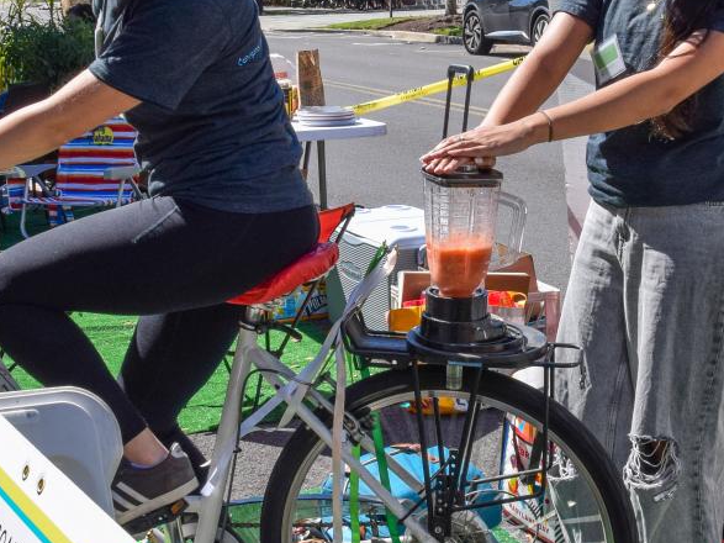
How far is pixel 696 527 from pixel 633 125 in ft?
3.09

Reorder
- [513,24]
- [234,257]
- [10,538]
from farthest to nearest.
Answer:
[513,24]
[234,257]
[10,538]

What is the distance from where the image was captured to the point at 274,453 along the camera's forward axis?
15.9 ft

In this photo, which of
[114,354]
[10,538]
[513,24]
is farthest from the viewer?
[513,24]

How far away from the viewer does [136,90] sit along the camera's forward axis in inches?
114

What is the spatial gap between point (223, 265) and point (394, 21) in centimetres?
3649

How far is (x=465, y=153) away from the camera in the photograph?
283 cm

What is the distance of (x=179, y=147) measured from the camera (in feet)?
10.2

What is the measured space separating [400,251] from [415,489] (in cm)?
257

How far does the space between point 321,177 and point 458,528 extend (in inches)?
166

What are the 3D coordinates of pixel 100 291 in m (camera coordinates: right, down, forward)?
(-0.55, 0.04, 3.06)

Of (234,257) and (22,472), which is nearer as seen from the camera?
(22,472)

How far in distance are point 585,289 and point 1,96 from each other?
24.4 ft

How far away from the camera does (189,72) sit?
294 centimetres

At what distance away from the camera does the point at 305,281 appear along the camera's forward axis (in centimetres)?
317

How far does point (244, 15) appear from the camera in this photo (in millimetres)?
3072

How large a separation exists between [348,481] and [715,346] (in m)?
0.88

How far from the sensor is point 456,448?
3.13 meters

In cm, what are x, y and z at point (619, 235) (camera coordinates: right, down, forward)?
(60, -8, 331)

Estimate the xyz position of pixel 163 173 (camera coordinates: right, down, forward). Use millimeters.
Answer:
(-429, -214, 3140)

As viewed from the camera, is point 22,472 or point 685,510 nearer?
point 22,472

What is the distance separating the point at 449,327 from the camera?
3017 millimetres
